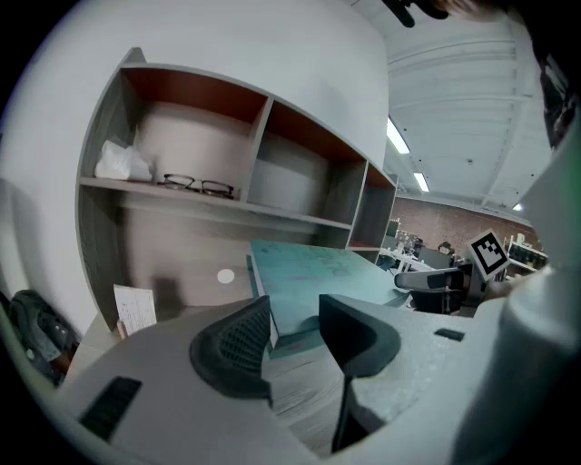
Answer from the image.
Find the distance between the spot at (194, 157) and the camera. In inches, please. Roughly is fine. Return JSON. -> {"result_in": 10}
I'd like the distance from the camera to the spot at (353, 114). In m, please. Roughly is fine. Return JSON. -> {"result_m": 0.43}
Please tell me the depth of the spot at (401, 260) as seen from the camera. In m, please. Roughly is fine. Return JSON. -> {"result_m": 1.88}
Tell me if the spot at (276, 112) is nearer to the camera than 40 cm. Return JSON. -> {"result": true}
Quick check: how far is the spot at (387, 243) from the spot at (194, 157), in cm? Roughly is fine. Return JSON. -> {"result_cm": 270}
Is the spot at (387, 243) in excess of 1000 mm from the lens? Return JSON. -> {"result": true}
